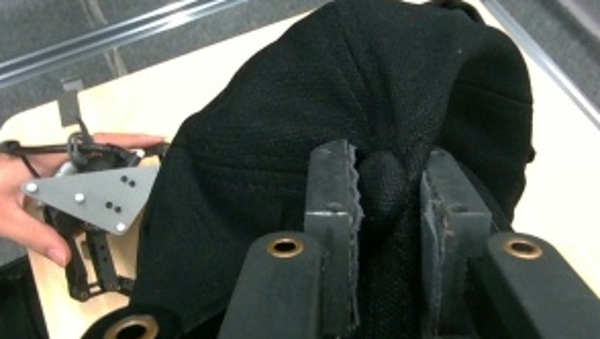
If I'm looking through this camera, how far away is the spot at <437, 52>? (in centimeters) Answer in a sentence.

From the viewpoint of this photo, the spot at <437, 52> is 12.2 cm away.

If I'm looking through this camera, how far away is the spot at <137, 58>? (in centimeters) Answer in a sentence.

From the viewpoint of this photo, the spot at <137, 58> is 130.4 cm away.

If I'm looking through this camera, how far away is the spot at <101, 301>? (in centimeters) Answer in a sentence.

From the viewpoint of this photo, the spot at <101, 301> is 42.0 cm away.

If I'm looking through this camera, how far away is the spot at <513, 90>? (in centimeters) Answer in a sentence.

From the viewpoint of this photo, the spot at <513, 90> is 15.5 cm away.

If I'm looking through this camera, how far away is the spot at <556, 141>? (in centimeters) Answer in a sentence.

From the viewpoint of this photo, the spot at <556, 141> is 48.9 cm away.

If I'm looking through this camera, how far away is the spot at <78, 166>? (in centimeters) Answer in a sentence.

From the viewpoint of this photo, the spot at <78, 166> is 34.6 cm away.

